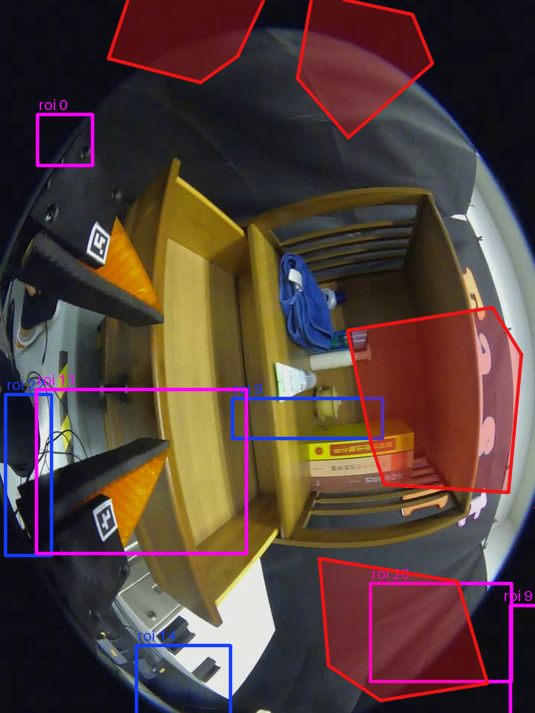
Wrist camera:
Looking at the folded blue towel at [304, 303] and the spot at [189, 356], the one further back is the folded blue towel at [304, 303].
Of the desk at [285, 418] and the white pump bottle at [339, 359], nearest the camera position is the desk.
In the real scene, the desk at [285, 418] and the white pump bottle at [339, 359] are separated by 305 mm, point to point.
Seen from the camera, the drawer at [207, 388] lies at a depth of 388 mm.
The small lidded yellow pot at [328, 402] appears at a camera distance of 584 mm.
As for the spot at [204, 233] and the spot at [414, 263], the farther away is the spot at [414, 263].
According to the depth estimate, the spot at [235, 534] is 316 mm from the camera.
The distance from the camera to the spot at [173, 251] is 354 mm.
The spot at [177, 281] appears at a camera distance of 358 mm.
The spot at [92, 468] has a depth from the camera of 64 mm.
